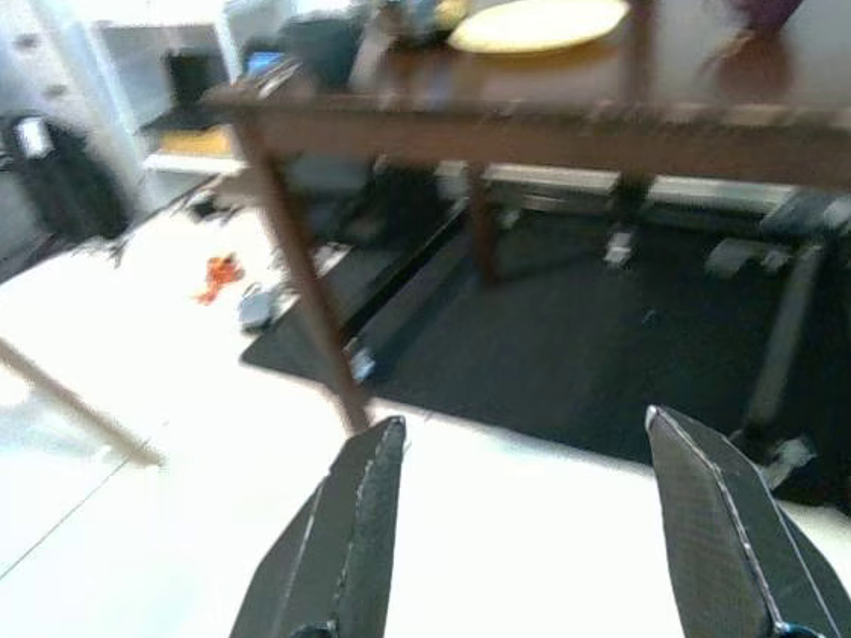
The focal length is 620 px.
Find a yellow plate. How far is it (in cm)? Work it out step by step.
Position in the image: (548, 21)
Edges: (452, 33), (622, 16)
Apparent span = √((622 − 452)² + (33 − 16)²) = 171 px
True span ≈ 21.2 cm
Depth = focal length × true span ÷ apparent span = 620 × 21.2 ÷ 171 = 76.9 cm
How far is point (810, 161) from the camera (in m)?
0.500
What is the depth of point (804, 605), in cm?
6.8
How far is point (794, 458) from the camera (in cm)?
93.6
